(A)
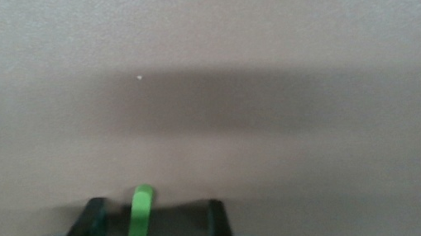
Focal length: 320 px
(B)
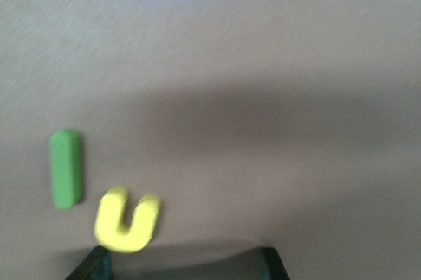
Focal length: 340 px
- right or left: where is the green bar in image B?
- left
